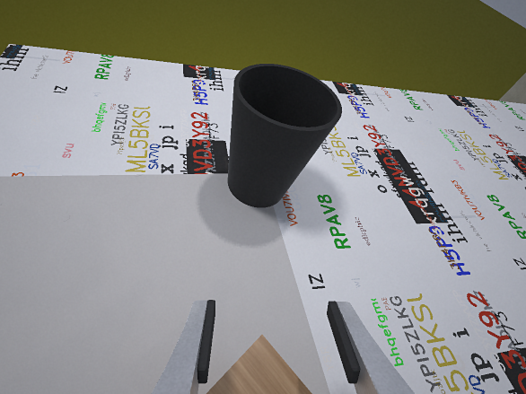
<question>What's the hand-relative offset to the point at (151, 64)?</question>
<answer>112 millimeters to the left / 73 millimeters up / 273 millimeters forward.</answer>
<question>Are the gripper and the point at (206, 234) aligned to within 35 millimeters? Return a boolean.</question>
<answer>False</answer>
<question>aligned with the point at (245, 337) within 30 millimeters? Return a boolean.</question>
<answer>False</answer>
